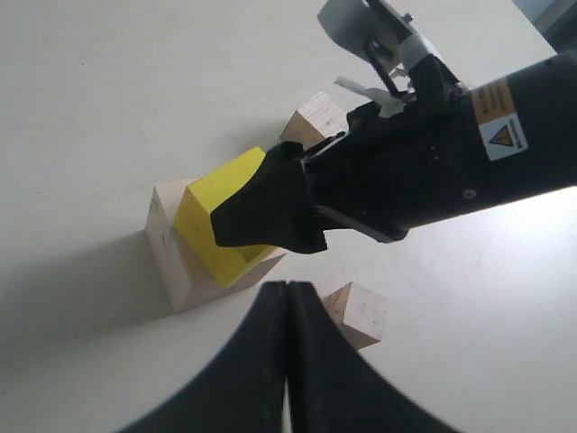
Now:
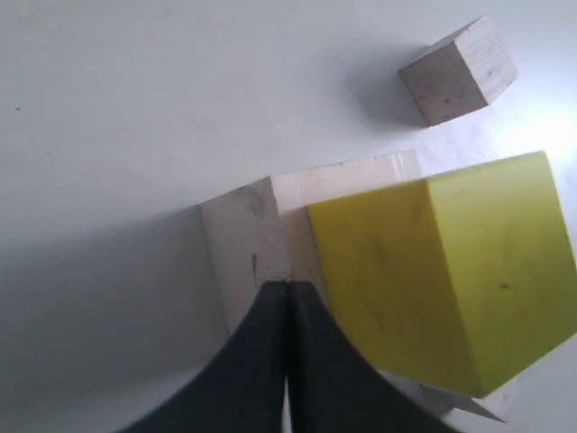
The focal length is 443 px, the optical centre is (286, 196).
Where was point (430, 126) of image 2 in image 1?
hidden
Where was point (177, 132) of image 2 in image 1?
[128, 192]
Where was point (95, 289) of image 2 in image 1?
[84, 279]
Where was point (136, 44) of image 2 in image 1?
[101, 151]
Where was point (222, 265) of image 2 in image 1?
[159, 258]
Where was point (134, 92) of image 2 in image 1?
[101, 175]
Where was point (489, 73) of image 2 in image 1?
[327, 123]
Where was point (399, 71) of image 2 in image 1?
[281, 137]
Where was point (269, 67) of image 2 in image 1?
[185, 149]
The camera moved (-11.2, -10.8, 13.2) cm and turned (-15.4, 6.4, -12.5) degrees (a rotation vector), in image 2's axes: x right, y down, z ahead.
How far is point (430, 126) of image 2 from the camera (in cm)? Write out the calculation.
Match in image 1: hidden, so can't triangulate
Estimated depth ≈ 33.2 cm
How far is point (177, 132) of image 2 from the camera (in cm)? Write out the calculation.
Match in image 1: (128, 192)
Lens distortion: small
With the camera's turn undone = (128, 192) rotated by (15.4, -6.4, 12.5) degrees = (79, 23)
Disparity in y = 23 - 132 = -109 px
Pixels from centre = 23 - 196 = -173 px
Depth = (focal length * move down - pixels from centre * move ahead) / disparity = (443 * (-10.8) - (-173) * 13.2) / (-109) = (-4784.4 - (-2283.6)) / (-109) = -2500.8 / (-109) = 22.9 cm
